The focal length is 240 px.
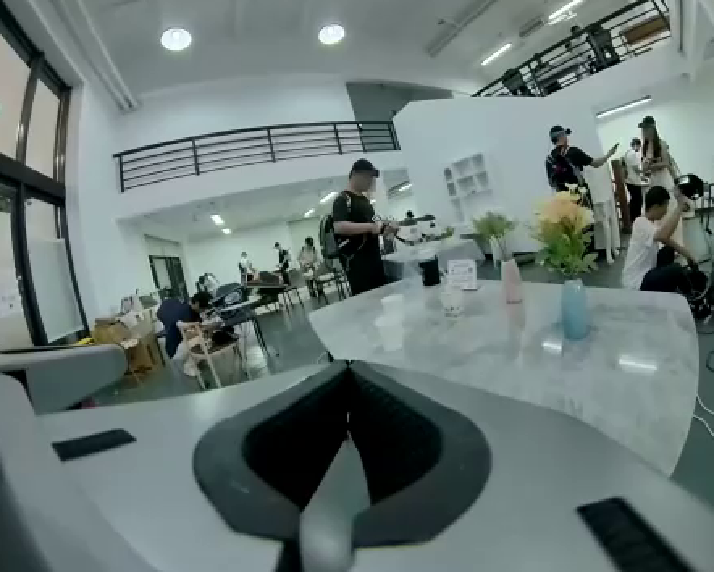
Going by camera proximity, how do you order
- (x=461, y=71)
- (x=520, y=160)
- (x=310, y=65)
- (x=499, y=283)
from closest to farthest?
(x=499, y=283) → (x=520, y=160) → (x=310, y=65) → (x=461, y=71)

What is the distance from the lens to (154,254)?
4.569 m

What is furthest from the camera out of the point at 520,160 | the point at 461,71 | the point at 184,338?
the point at 461,71

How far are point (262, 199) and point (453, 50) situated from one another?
6.340m

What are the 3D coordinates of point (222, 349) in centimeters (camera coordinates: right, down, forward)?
(-109.0, 54.9, 185.2)

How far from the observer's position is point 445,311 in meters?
0.686

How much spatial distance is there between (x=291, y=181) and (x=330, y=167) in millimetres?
883

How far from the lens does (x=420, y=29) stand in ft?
12.707

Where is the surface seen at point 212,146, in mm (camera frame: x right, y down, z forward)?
(-2775, -2575, 3722)

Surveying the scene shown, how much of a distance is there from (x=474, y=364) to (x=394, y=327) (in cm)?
25.4

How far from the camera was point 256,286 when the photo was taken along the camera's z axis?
2288 mm

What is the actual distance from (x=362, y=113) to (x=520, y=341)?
601.4 centimetres

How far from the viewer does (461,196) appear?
3991mm

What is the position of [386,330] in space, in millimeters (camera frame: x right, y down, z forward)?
(81, 122, 672)

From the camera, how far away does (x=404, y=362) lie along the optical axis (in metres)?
0.547

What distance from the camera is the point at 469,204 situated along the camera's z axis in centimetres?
390.4

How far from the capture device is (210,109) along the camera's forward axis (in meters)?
3.627

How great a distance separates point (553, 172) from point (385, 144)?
393.2cm

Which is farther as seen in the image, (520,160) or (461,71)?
(461,71)

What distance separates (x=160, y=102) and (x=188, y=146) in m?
1.321

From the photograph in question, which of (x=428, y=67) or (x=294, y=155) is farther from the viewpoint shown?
(x=428, y=67)

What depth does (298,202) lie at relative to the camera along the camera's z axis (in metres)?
5.431

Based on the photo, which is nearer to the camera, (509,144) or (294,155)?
(509,144)
